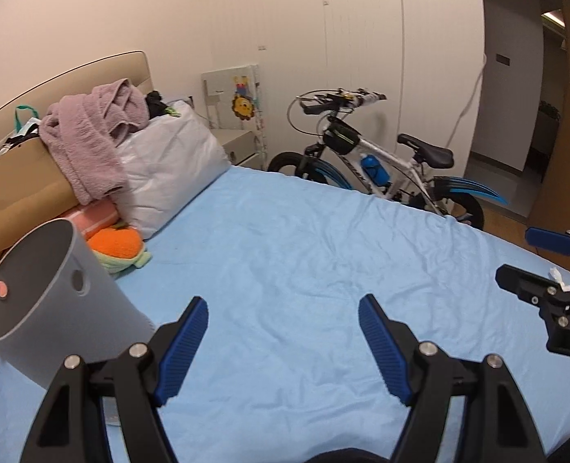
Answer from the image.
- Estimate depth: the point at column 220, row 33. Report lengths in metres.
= 1.20
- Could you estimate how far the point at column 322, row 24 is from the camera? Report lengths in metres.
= 0.94
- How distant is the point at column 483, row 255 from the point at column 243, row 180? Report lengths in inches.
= 32
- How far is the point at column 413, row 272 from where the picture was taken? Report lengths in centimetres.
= 51
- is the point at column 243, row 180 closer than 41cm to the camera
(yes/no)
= no
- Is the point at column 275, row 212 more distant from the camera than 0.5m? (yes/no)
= yes
